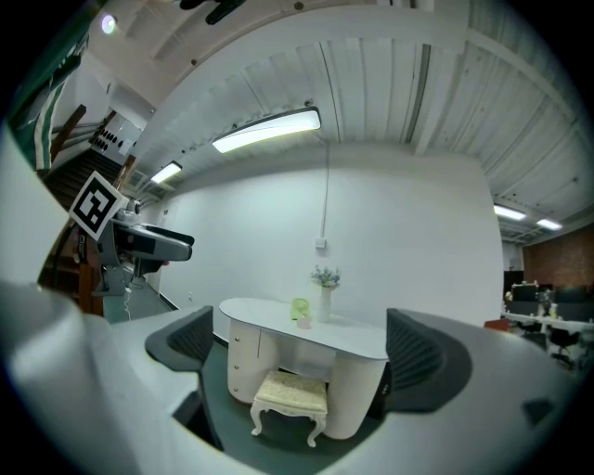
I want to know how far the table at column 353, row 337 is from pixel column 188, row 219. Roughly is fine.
278 cm
